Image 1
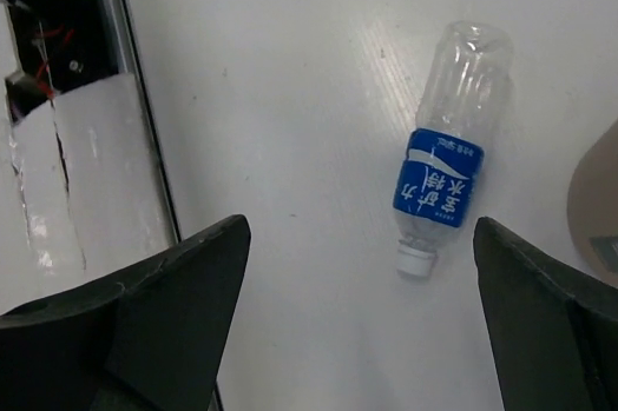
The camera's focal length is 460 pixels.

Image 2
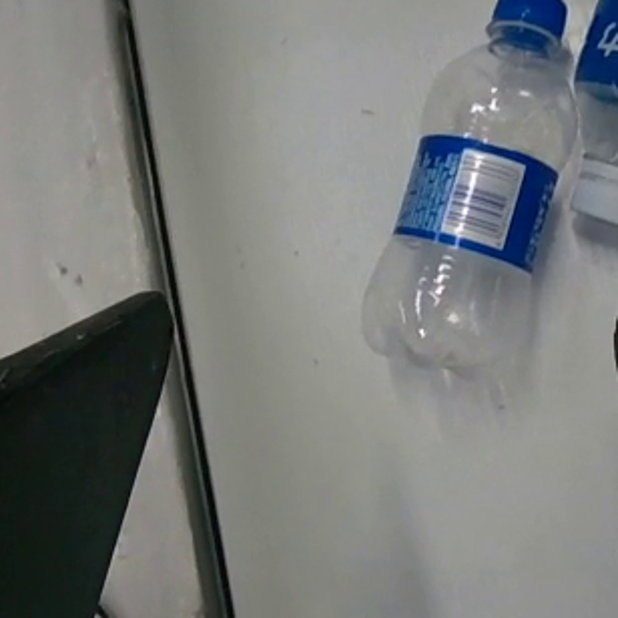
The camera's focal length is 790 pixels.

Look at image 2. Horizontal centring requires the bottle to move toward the left.
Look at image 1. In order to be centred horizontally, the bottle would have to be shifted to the left.
